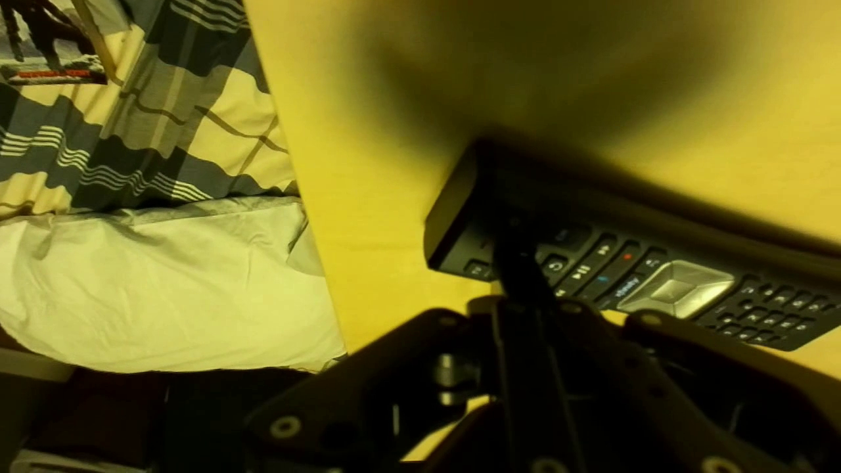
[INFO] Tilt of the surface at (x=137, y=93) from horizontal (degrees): 13
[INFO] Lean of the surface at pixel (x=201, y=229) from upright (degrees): 54
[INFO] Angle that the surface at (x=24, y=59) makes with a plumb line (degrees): 80
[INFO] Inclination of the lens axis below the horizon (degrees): 43
